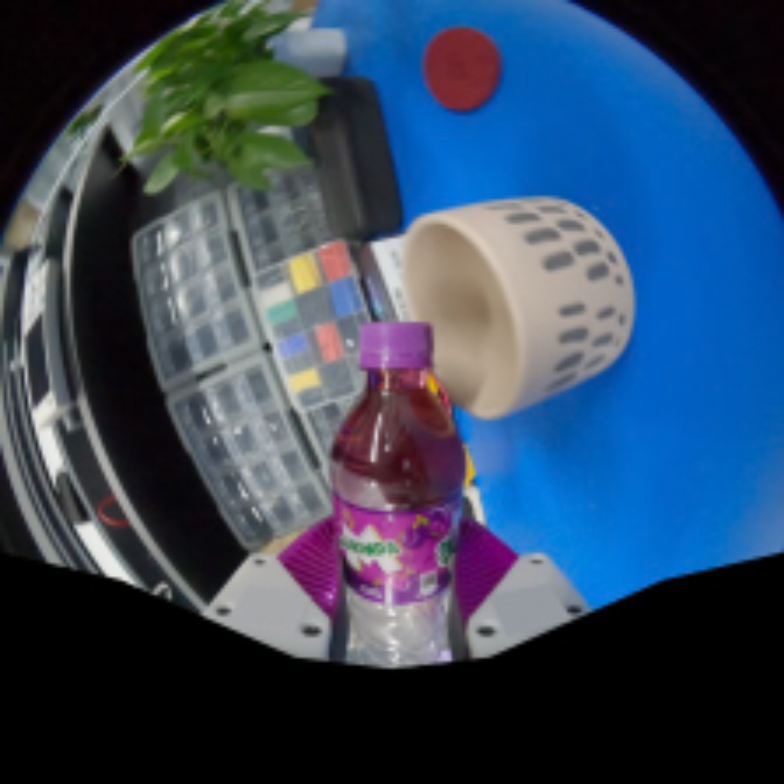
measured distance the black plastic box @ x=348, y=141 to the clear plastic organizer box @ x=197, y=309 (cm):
30
